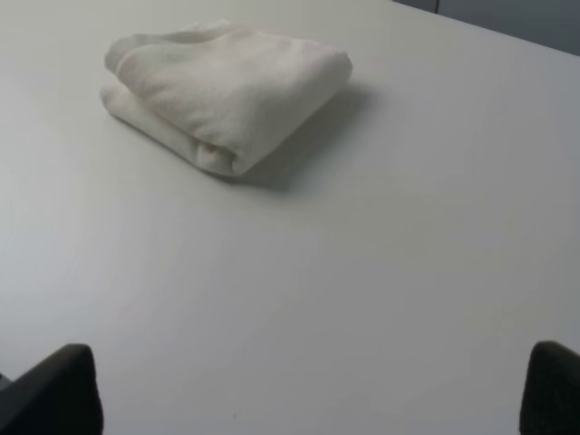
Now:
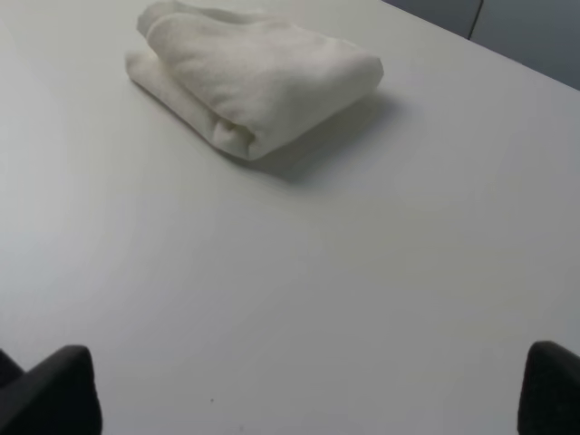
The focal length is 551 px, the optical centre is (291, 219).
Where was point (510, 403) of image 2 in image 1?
[514, 374]
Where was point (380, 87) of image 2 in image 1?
[352, 79]
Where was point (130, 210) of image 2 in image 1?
[131, 246]
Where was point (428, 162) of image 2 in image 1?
[407, 148]
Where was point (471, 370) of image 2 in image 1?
[473, 348]
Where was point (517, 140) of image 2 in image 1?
[491, 109]
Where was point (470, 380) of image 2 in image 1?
[473, 357]
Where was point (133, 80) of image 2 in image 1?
[112, 114]
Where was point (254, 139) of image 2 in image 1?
[235, 157]
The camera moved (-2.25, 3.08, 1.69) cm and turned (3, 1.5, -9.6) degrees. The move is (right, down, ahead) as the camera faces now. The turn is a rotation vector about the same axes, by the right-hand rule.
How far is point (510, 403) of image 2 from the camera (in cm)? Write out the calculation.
Same point in image 1: (514, 374)
Lens distortion: small
Without the rotation = (514, 374) rotated by (-3, -1.5, 9.6) degrees = (470, 438)
Shift in x = 470 - 510 = -40 px
Pixels from centre = 470 - 291 = 179 px
Depth = (focal length · move right - pixels from centre · move ahead) / shift = (551 · (-2.25) - 179 · 1.69) / (-40) = (-1239.75 - 302.51) / (-40) = -1542.26 / (-40) = 38.6 cm
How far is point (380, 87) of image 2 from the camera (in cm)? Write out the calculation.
Same point in image 1: (352, 79)
Lens distortion: small
Without the rotation = (352, 79) rotated by (-3, -1.5, 9.6) degrees = (357, 120)
Shift in y = 120 - 87 = 33 px
Pixels from centre = 120 - 219 = -99 px
Depth = (focal length · move down - pixels from centre · move ahead) / shift = (551 · 3.08 - (-99) · 1.69) / 33 = (1697.08 - (-167.31)) / 33 = 1864.39 / 33 = 56.5 cm
